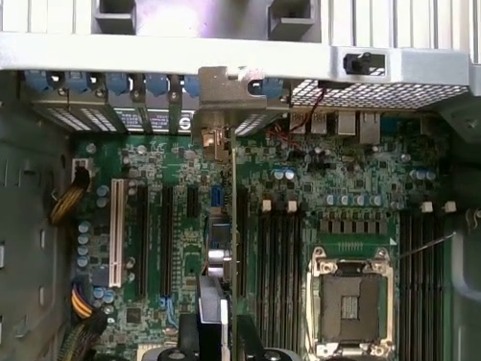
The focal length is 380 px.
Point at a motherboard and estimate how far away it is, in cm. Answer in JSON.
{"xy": [334, 208], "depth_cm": 32.2}
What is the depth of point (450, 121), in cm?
27.7
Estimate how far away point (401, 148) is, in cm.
32.8
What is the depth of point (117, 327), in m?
0.310
